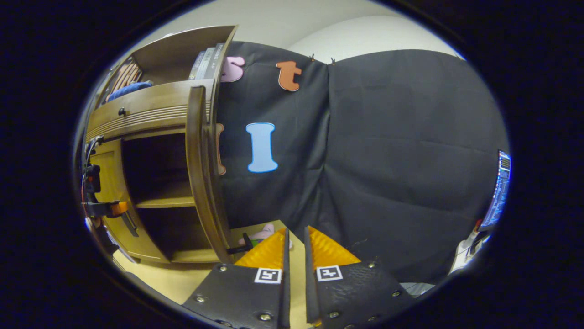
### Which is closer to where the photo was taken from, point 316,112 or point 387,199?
point 387,199

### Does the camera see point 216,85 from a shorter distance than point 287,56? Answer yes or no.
yes

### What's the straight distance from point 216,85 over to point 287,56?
approximately 0.792 m

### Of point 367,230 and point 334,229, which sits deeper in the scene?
point 334,229

